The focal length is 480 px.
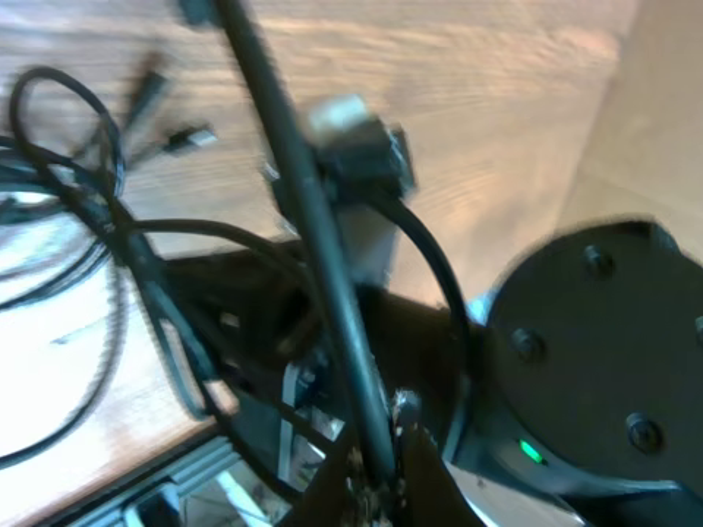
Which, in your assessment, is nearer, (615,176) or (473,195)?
(473,195)

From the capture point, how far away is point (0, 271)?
28.9cm

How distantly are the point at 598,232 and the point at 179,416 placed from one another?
432mm

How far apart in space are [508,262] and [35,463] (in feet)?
2.337

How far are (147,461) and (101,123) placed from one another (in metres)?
0.312

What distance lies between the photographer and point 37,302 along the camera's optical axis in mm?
312

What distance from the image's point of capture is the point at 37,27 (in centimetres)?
24.5

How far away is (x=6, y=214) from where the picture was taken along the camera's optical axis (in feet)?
0.906

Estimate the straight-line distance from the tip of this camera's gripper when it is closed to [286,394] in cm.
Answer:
6.9

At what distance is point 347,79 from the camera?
39.0 centimetres

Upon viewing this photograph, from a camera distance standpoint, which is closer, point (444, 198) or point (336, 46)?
point (336, 46)

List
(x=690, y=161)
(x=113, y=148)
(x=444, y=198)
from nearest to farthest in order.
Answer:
(x=113, y=148)
(x=444, y=198)
(x=690, y=161)

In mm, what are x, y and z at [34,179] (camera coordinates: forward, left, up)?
(273, 172, 46)

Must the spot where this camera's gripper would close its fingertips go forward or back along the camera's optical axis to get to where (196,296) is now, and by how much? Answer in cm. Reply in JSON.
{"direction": "forward", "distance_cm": 9.5}

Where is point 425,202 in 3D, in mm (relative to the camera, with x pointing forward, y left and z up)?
(555, -88, 71)

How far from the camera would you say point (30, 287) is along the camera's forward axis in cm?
30.4

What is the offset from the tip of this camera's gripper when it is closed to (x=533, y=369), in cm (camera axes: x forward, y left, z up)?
(0.3, -3.2, 1.1)

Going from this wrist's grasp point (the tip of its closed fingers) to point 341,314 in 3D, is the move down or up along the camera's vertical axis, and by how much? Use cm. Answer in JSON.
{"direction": "up", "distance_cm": 2.6}

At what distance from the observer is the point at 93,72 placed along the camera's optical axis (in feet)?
0.885

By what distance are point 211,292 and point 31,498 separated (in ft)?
1.065

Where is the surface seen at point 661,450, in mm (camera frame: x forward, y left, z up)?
(88, -61, -37)

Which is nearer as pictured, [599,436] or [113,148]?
[599,436]

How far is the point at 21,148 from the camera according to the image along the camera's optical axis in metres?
0.263

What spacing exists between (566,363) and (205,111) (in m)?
0.293

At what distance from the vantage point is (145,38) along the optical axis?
0.912ft

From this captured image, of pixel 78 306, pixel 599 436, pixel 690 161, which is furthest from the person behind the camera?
pixel 690 161

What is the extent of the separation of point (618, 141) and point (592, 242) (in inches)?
31.94
